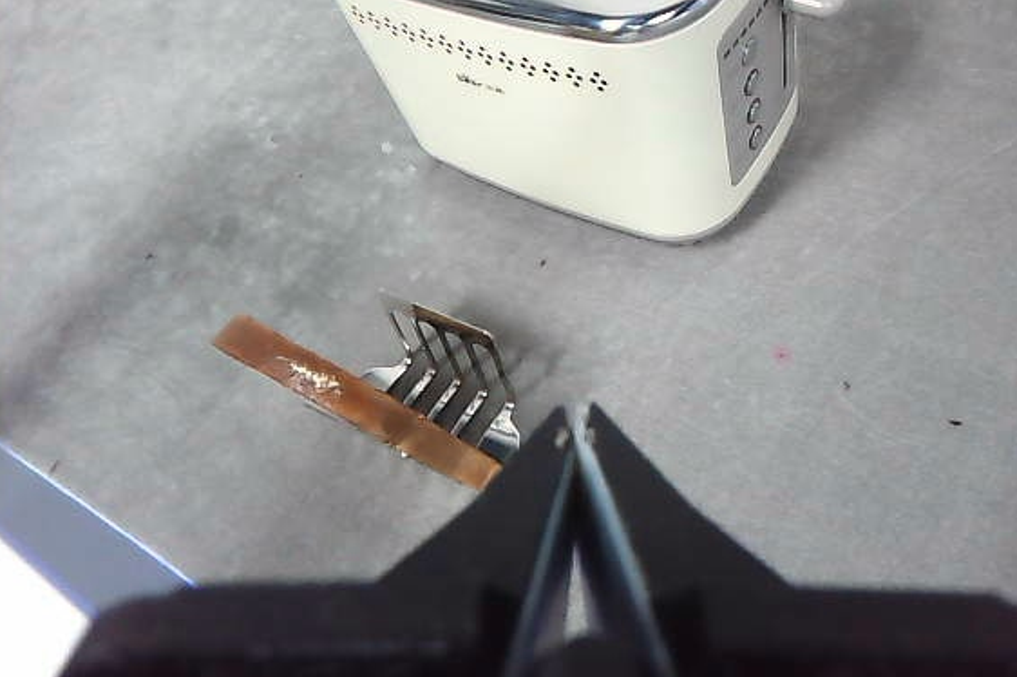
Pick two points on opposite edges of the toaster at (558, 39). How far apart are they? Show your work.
Actual size: about 24.1 cm
Edge pixels: (359, 39), (795, 39)
Apparent size = 795 - 359 = 436 px
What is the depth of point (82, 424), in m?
0.520
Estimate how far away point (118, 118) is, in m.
0.682
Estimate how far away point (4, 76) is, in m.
0.753
